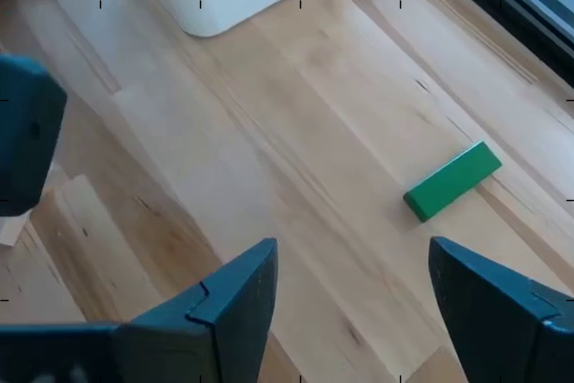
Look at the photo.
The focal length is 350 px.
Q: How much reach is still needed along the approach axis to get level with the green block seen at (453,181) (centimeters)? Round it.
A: 14 centimeters
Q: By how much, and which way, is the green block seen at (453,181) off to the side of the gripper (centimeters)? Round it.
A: right 8 centimeters
